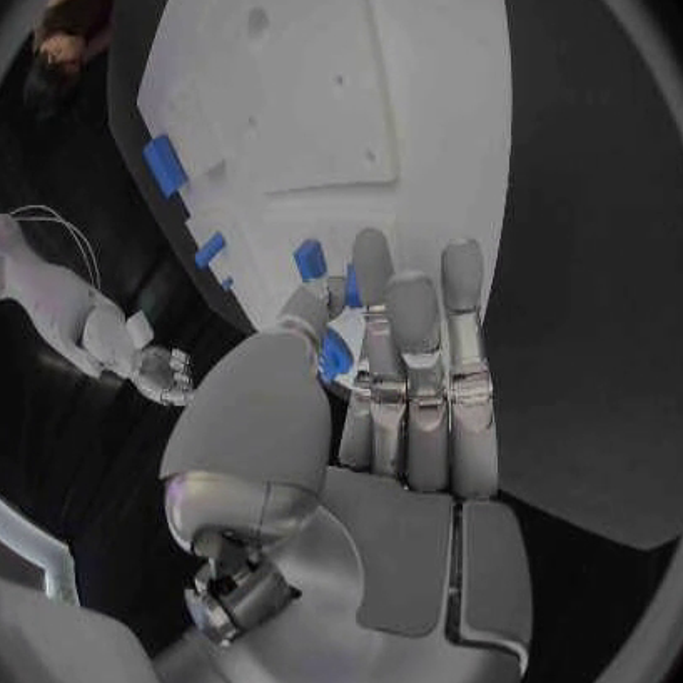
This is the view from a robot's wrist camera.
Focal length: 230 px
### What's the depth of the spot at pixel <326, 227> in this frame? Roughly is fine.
142 mm

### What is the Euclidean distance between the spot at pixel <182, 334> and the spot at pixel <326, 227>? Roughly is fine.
1402 mm

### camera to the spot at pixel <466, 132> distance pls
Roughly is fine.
73 mm

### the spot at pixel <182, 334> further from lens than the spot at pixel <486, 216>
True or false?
true

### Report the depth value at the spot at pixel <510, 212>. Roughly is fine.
83 mm

